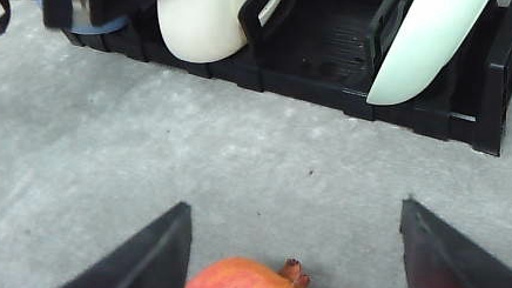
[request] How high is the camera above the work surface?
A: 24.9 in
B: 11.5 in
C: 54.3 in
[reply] B
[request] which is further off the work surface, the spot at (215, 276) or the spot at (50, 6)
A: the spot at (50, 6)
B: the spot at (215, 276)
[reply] A
